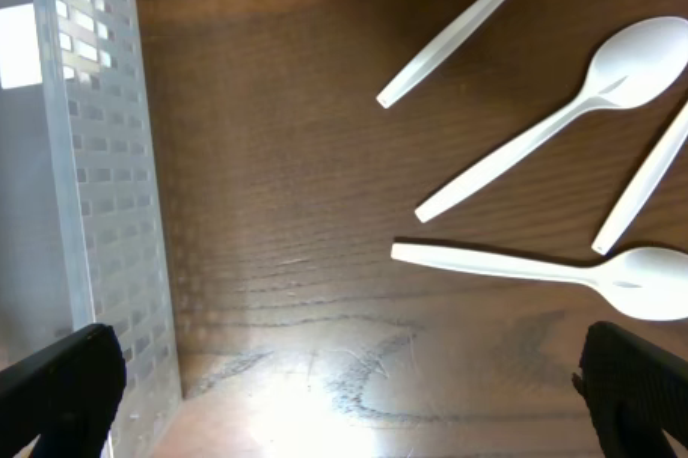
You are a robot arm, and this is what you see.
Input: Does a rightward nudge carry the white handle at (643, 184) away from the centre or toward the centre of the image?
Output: Away from the centre.
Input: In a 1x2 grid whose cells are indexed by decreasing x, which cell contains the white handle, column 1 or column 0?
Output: Column 0.
